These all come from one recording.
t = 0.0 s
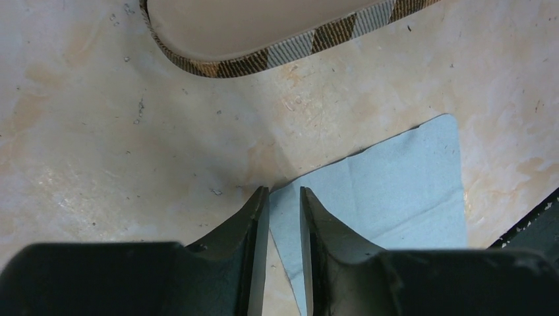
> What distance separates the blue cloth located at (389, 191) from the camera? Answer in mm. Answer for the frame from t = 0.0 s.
About 182 mm.
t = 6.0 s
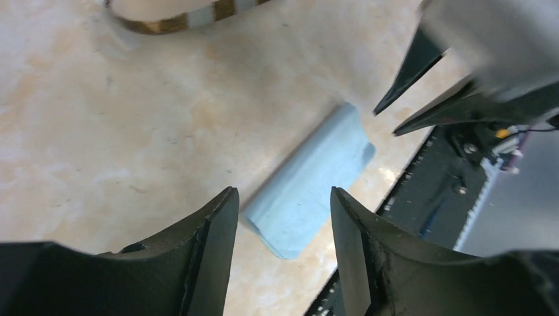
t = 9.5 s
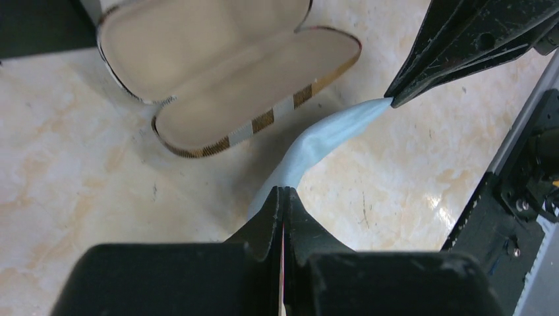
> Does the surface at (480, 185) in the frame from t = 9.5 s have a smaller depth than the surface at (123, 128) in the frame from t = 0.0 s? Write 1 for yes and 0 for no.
0
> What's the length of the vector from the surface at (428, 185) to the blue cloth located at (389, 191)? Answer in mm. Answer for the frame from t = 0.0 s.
About 32 mm.
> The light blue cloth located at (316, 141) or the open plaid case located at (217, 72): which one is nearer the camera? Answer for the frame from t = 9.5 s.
The light blue cloth.
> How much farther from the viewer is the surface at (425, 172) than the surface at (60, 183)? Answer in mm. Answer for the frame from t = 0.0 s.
About 67 mm.
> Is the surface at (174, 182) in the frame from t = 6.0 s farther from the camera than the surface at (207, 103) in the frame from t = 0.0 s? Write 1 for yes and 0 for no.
1
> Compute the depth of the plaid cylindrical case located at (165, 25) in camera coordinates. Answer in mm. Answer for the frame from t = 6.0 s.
About 152 mm.
